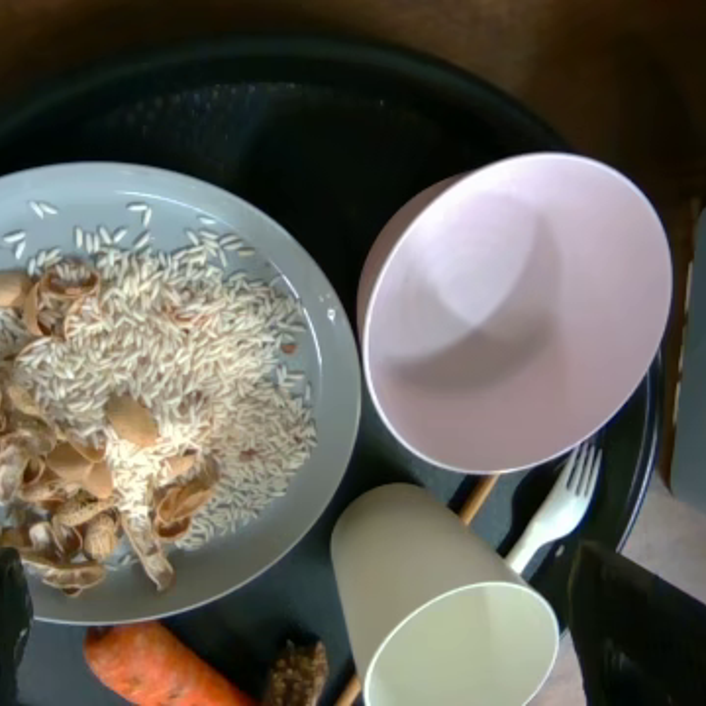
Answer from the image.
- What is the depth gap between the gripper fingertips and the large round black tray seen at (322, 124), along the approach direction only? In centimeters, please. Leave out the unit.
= 17.6
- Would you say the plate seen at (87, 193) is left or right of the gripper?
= left
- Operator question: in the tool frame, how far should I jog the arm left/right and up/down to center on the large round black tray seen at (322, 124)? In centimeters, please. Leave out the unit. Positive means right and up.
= (0.7, 4.5)
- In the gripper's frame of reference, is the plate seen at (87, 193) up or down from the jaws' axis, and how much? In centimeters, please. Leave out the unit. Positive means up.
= 2.6
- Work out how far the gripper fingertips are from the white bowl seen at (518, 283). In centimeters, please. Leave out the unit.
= 20.8
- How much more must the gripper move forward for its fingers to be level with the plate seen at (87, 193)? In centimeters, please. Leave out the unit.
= 14.6
